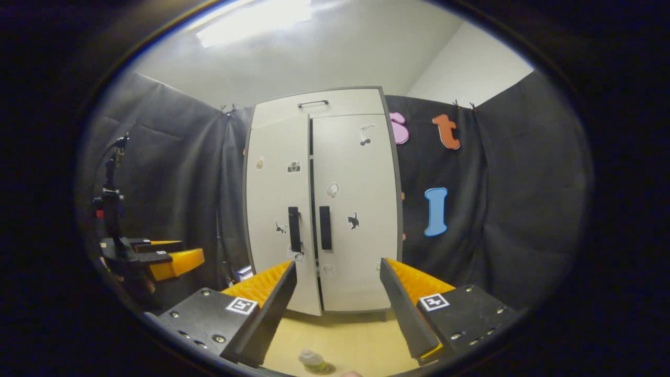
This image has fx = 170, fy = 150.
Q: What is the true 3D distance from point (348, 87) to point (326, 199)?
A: 20.6 inches
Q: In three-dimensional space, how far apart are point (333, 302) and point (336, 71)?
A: 96.1 inches
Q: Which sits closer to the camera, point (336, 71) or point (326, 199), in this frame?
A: Point (326, 199)
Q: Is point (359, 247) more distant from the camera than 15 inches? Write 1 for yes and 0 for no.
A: 1
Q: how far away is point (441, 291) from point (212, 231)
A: 45.6 inches
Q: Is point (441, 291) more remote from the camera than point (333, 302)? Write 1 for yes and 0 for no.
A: 0
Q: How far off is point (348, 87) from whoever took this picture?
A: 22.3 inches
